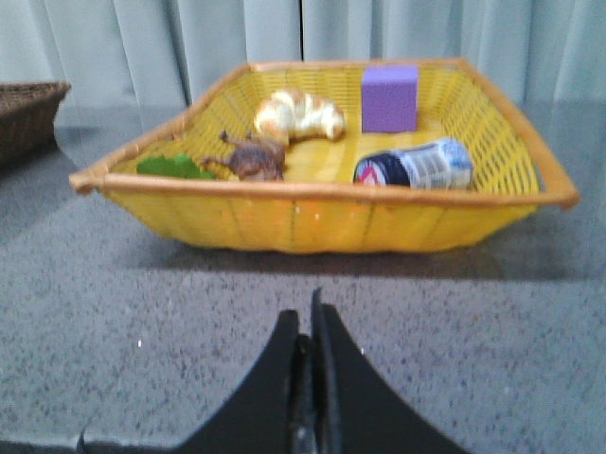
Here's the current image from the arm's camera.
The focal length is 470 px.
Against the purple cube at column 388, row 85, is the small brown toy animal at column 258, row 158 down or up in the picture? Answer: down
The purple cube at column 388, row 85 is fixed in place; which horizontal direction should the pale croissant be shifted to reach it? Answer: right
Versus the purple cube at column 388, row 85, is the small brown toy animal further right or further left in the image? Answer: left
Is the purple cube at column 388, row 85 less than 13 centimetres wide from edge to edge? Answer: yes
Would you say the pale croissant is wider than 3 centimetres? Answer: yes
